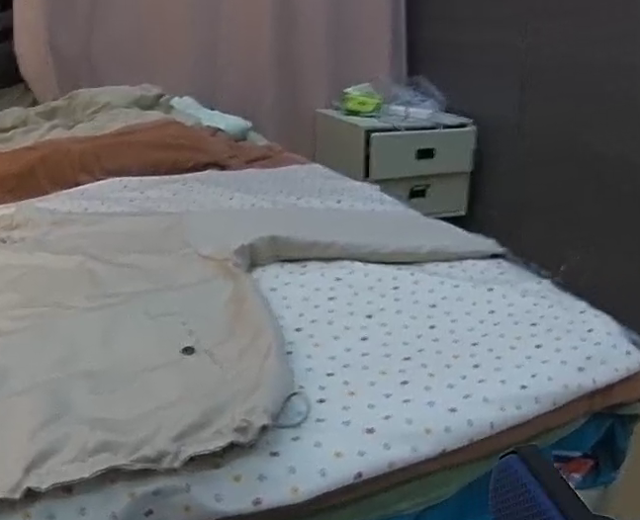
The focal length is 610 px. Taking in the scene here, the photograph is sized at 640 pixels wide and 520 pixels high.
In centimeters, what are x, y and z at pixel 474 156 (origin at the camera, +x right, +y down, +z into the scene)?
(56.2, -37.0, 213.4)

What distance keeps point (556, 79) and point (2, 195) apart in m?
1.544

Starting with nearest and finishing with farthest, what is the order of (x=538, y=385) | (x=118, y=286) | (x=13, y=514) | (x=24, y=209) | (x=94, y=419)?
(x=13, y=514), (x=94, y=419), (x=538, y=385), (x=118, y=286), (x=24, y=209)

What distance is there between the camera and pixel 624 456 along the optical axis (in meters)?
0.664

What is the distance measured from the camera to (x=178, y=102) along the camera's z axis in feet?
5.549

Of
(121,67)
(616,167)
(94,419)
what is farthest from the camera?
(121,67)

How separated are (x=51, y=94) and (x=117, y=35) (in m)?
0.321

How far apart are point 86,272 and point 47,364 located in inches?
10.57

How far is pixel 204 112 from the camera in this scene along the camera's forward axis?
1.635 metres

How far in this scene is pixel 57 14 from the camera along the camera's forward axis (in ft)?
5.624

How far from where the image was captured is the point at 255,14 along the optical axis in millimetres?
1992

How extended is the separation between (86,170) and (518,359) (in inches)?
36.82

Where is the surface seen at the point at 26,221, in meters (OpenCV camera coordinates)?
(-0.508, -0.069, 0.973)

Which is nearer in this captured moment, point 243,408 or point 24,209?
point 243,408

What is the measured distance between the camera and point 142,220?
3.225 feet

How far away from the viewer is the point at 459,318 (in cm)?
69.2

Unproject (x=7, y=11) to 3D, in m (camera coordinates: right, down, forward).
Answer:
(-1.174, -0.983, 1.989)

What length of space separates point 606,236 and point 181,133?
3.913 feet

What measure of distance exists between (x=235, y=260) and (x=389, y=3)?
1769 millimetres

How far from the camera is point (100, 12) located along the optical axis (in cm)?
184.6

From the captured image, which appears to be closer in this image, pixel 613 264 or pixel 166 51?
pixel 613 264

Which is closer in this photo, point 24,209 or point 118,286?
point 118,286

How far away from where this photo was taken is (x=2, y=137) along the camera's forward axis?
54.46 inches
